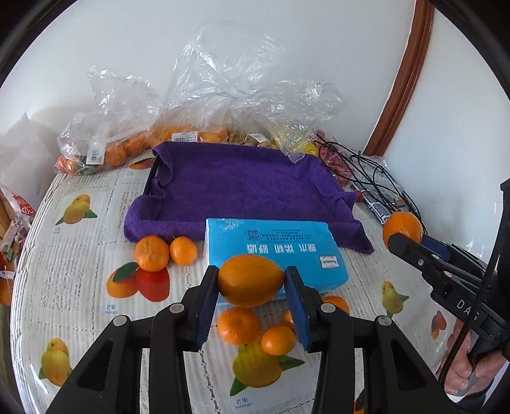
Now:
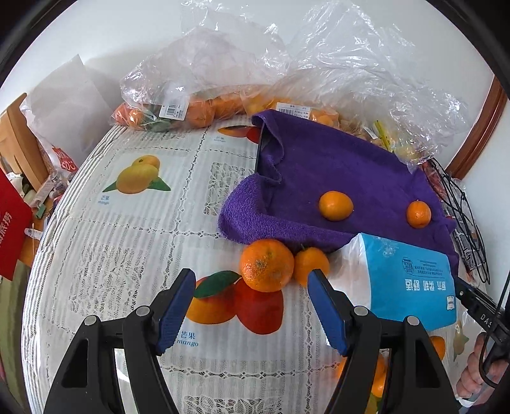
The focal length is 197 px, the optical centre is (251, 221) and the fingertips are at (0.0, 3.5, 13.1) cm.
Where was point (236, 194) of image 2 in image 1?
[130, 211]
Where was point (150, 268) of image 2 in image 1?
[87, 268]
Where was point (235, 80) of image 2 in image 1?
[134, 126]
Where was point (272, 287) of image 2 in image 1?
[153, 266]
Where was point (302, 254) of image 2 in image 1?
[173, 242]
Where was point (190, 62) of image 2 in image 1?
[101, 121]
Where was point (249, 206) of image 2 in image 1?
[135, 217]
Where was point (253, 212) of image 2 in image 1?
[138, 220]
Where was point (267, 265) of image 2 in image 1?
[147, 252]
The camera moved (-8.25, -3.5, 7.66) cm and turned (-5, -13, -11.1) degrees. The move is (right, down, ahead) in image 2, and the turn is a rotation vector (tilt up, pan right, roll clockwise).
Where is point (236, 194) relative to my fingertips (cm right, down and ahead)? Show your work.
Match in image 1: (130, 211)
Lens distortion: too large to triangulate
Estimated depth: about 16.4 cm
Right of the camera = (x - centre x) * depth / focal length = (236 - 251) * 16.4 / 197 = -1.2 cm
Down from the camera = (y - centre y) * depth / focal length = (194 - 221) * 16.4 / 197 = -2.2 cm
Offset = (right, down, depth) - fingertips = (-1.2, -2.2, 16.4) - (0.0, 3.5, 13.1) = (-1.2, -5.7, 3.3) cm
Between the fingers? no
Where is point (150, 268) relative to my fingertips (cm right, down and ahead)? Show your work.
Match in image 1: (87, 268)
Lens distortion: large, but it mostly cancels out here
With the camera's turn undone = (87, 268) rotated by (5, 13, 11.1) degrees = (149, 221)
Parallax in y = 221 - 268 = -47 px
Pixels from centre = 221 - 221 = 0 px
Depth = (focal length * move down - pixels from centre * move ahead) / parallax = (197 * (-3.5) - 0 * 7.66) / (-47) = (-689.5 - 0) / (-47) = -689.5 / (-47) = 14.7 cm
Right of the camera: about -8.5 cm
Down from the camera: about 4.0 cm
Offset = (right, down, depth) - fingertips = (-8.5, 4.0, 14.7) - (0.0, 3.5, 13.1) = (-8.5, 0.5, 1.6) cm
Between the fingers? no
